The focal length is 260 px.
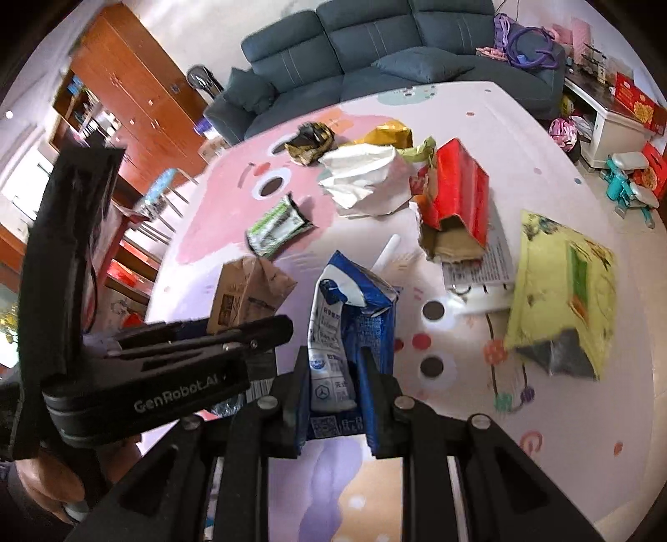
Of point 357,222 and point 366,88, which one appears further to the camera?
point 366,88

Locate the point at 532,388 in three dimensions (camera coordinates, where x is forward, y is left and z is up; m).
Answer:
(0.134, -0.146, -0.075)

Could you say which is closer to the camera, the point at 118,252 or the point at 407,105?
the point at 407,105

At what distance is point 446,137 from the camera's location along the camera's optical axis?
269 mm

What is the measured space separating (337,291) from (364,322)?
22 millimetres

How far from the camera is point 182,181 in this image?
85.47 inches

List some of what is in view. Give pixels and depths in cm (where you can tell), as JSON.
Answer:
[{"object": "yellow bag", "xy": [562, 287]}, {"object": "red box", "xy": [459, 195], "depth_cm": 14.8}, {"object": "blue-grey sofa", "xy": [395, 45]}, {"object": "white booklet", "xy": [480, 267], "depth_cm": 16.9}]

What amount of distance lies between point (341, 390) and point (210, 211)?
405 mm

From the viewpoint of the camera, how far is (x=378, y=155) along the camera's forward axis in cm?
18.4

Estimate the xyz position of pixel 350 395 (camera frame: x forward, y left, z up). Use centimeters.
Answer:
(9.8, -0.7, -4.4)

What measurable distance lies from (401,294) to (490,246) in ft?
0.277

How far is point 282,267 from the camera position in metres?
0.267

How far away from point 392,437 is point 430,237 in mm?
140

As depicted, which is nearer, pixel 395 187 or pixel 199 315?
pixel 395 187

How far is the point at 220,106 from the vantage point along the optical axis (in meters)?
1.070

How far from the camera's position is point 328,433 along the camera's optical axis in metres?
0.097

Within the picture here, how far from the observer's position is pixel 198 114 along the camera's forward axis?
5.278 ft

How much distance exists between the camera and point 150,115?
1.406 m
